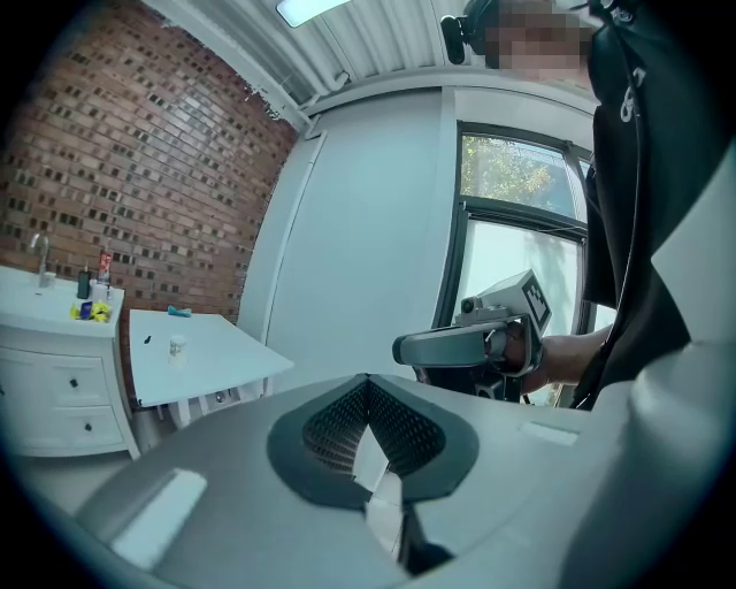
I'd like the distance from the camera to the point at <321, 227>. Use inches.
38.8

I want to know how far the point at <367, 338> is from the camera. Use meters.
0.790

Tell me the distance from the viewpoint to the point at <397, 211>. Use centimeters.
81.8

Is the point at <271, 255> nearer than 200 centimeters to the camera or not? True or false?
True.

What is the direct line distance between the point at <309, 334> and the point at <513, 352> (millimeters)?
922

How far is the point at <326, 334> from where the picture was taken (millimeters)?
877

